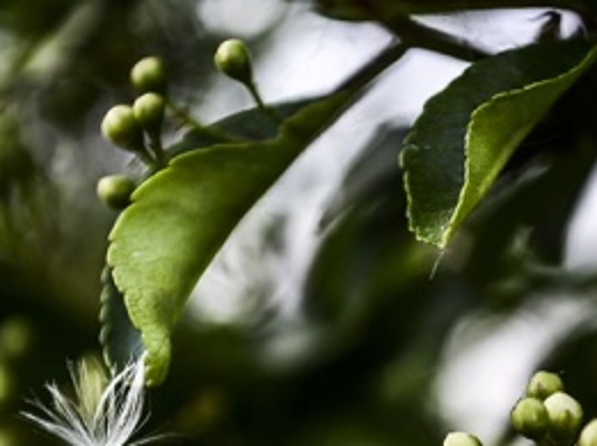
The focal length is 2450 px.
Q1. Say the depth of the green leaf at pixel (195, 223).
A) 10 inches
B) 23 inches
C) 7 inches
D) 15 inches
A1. C

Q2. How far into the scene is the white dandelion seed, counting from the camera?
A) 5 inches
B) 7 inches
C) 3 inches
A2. B

